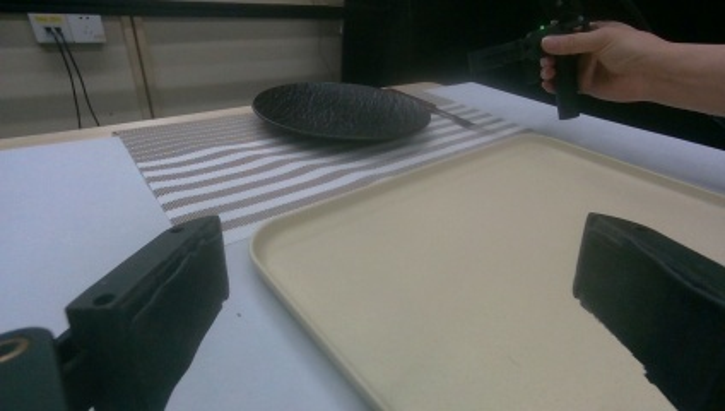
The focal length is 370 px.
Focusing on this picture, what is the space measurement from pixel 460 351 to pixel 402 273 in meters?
0.060

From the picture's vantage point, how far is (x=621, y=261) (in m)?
0.074

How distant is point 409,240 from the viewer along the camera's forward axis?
0.843 feet

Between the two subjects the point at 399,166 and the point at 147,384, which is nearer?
the point at 147,384

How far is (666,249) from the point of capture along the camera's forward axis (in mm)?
69

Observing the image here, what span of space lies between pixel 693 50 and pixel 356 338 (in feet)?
1.348

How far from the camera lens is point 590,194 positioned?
33.7 cm

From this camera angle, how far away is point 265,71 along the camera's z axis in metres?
1.609

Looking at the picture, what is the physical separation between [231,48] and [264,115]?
50.12 inches

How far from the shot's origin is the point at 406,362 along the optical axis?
0.175 meters

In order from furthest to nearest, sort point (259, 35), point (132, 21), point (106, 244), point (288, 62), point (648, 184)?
point (288, 62), point (259, 35), point (132, 21), point (648, 184), point (106, 244)

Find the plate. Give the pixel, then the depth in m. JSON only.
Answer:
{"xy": [342, 110], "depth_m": 0.474}

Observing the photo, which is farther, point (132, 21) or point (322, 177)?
point (132, 21)

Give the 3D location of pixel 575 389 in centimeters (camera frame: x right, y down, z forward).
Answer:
(9.7, 8.4, 16.9)

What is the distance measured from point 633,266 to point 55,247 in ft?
0.948

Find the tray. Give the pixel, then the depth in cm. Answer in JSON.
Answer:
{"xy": [479, 257], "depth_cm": 24.7}

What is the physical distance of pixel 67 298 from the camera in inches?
7.66

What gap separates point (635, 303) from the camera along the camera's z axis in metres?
0.071

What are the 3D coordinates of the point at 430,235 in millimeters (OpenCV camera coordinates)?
(48, 21, 264)
